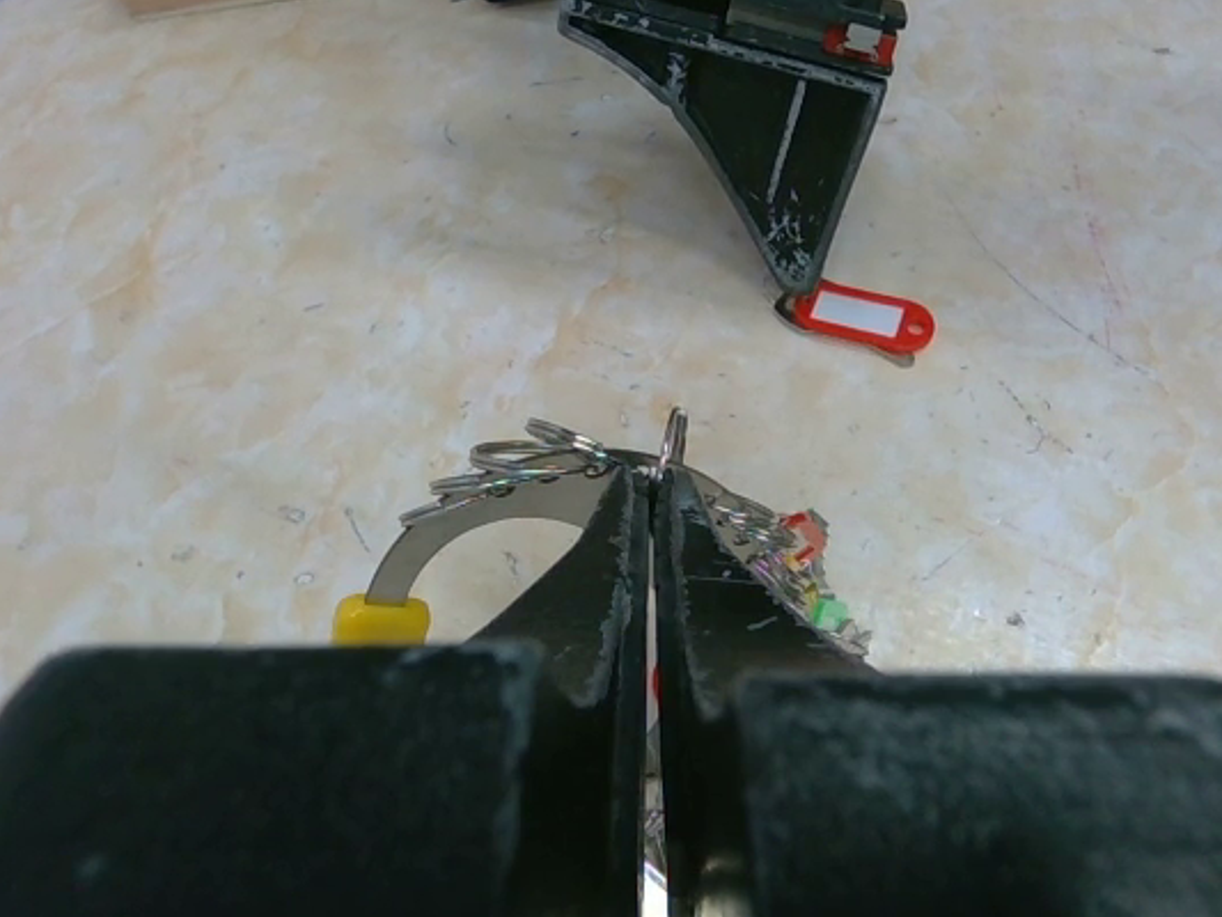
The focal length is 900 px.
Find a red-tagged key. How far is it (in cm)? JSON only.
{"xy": [897, 326], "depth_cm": 30.8}
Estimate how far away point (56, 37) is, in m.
0.495
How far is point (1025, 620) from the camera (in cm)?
25.1
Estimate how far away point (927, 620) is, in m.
0.255
